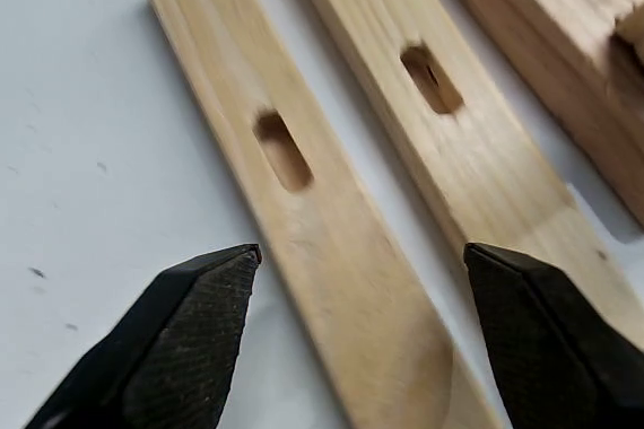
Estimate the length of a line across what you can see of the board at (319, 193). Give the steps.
True span ≈ 3.4 cm
Opposite edges: (261, 227), (354, 174)
Span in pixels = √((354 - 261)² + (227 - 174)²) = 107 px
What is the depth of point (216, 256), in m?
0.084
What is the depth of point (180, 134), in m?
0.132
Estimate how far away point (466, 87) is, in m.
0.119
